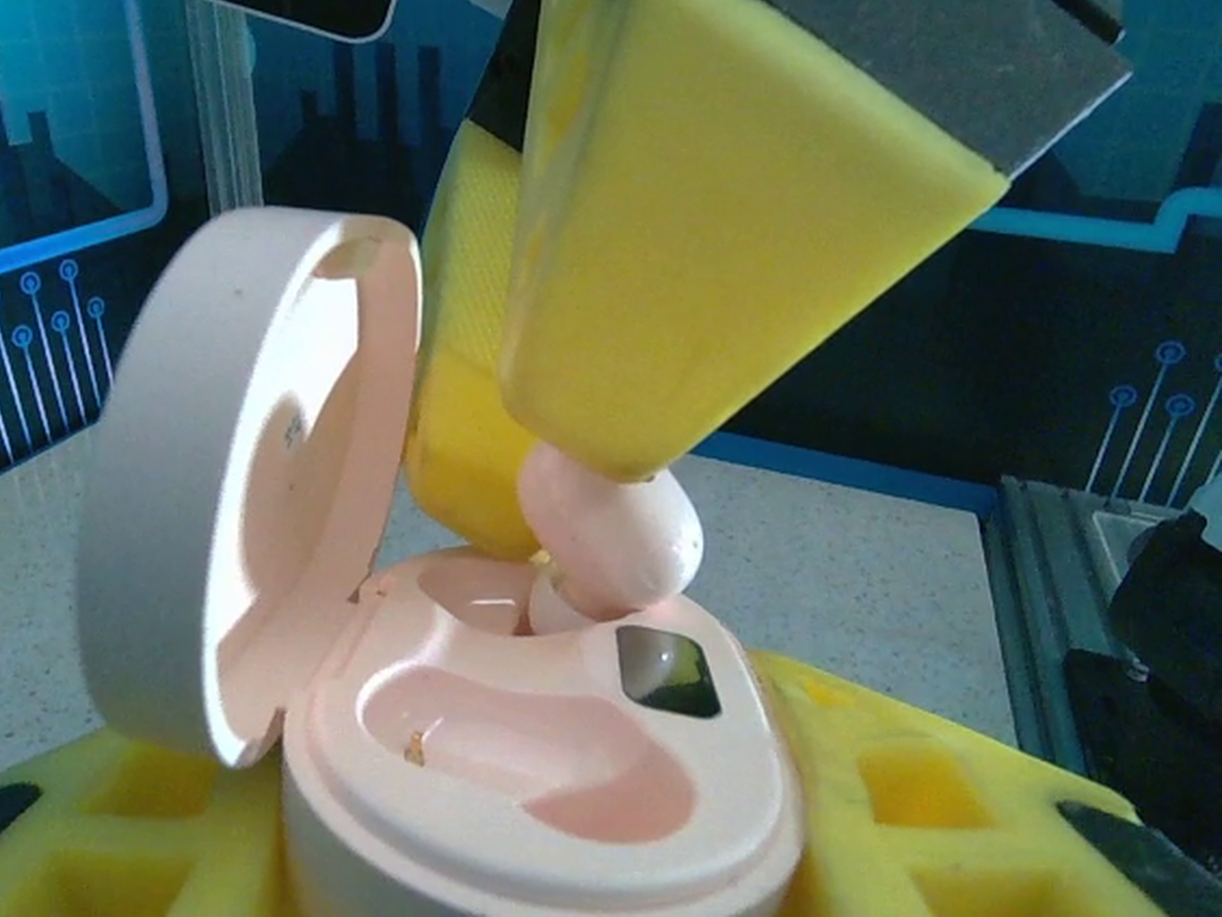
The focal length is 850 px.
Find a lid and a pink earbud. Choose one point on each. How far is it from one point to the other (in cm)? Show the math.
Lid: pixel (180, 517), depth ≈ 4.8 cm
Pink earbud: pixel (623, 543), depth ≈ 7.8 cm
Difference in the image plane ≈ 2.9 cm
Depth difference = 7.8 − 4.8 = 3.0 cm
Distance = √(difference in the image plane² + depth difference²) = √(2.9² + 3.0²) = 4.2 cm
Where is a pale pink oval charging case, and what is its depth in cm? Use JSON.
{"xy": [604, 807], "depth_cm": 6.0}
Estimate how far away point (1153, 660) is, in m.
0.360
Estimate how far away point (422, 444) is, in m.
0.092
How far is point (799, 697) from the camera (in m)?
0.073
